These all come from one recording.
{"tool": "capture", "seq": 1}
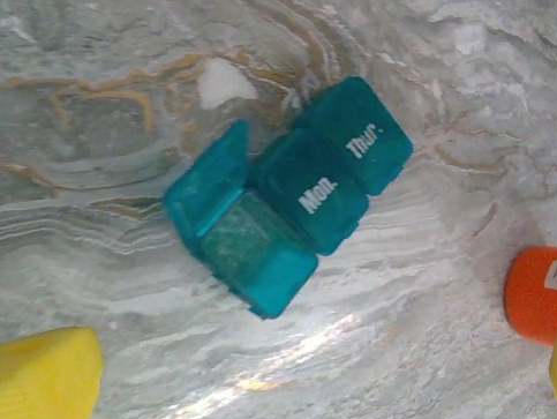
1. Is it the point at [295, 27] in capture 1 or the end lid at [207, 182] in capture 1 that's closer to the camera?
The end lid at [207, 182] in capture 1.
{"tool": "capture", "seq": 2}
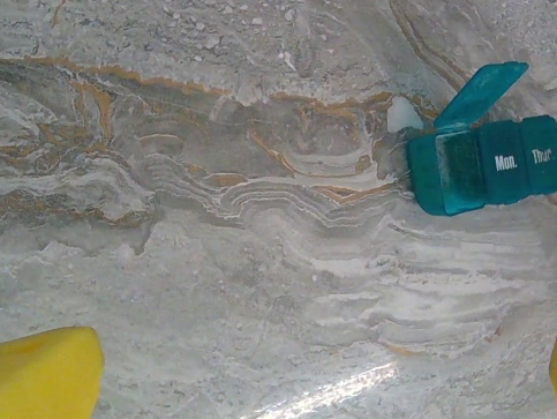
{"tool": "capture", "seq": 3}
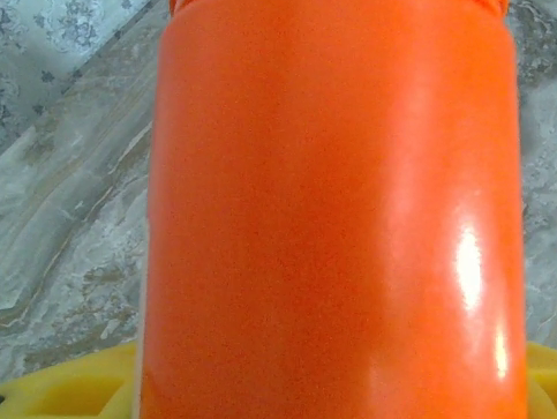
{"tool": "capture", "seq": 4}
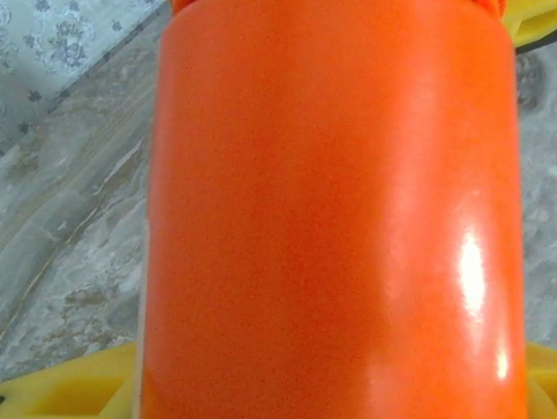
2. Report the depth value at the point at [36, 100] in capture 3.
18.0 in.
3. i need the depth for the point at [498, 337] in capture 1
9.1 in.
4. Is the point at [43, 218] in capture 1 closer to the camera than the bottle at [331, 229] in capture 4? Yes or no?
No.
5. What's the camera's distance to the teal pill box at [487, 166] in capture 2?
8.1 in.
